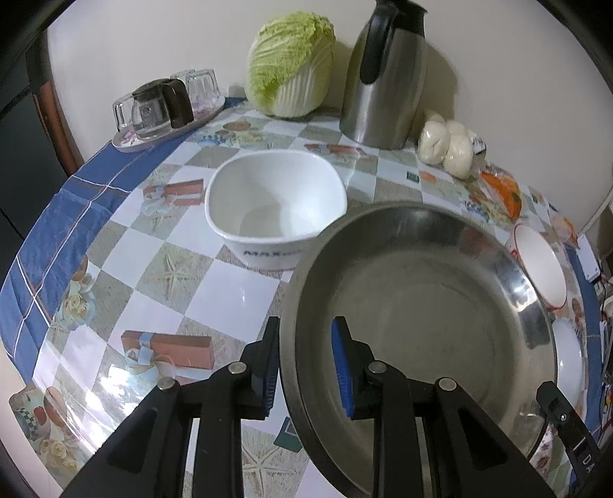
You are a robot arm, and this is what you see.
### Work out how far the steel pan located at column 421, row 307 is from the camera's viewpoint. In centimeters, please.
16.5 centimeters.

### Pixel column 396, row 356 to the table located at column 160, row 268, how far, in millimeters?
219 millimeters.

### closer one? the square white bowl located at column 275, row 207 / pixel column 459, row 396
Pixel column 459, row 396.

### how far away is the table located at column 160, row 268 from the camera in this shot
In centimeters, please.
19.9 centimeters.

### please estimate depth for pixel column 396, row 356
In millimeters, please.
143 millimeters.

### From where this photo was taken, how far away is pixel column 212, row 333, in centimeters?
17.3 centimeters.

